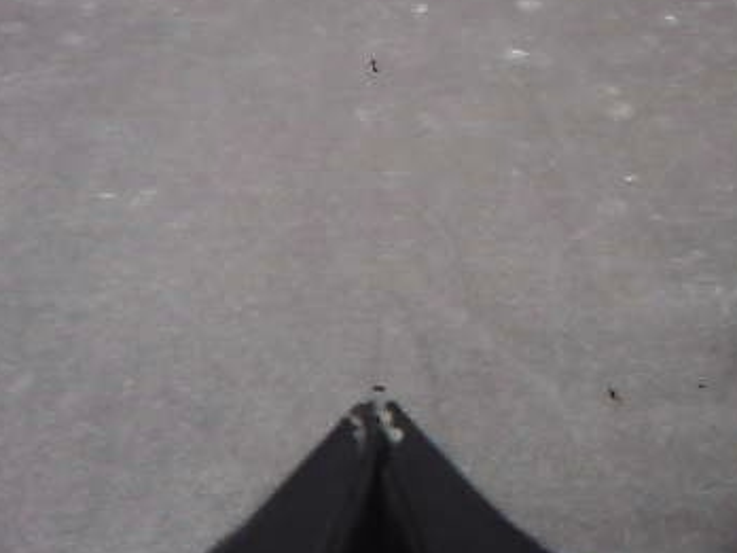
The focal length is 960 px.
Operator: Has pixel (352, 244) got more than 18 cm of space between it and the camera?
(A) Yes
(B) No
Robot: A
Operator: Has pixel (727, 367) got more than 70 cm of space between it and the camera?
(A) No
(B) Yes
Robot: A
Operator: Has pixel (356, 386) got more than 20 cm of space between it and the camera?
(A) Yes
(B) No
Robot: A
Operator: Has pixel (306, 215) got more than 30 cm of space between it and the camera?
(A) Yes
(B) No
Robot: A
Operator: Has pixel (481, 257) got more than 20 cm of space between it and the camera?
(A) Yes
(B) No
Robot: A
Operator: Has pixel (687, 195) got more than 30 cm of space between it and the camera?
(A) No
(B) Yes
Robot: B
